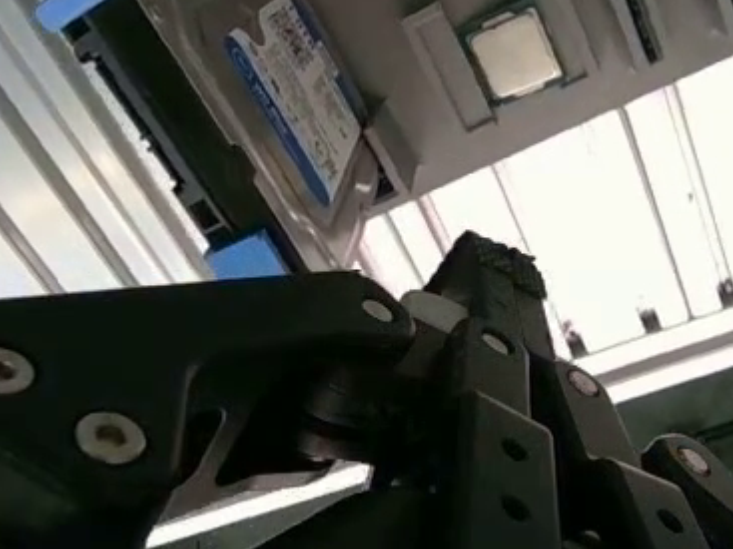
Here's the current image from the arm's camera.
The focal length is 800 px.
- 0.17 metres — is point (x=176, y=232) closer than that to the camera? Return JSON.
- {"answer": false}
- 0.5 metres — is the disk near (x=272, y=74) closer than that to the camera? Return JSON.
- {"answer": true}
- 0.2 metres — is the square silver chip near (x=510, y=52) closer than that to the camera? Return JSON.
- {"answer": false}
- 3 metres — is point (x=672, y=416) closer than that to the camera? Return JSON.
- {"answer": true}
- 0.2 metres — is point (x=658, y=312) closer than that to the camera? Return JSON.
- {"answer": false}
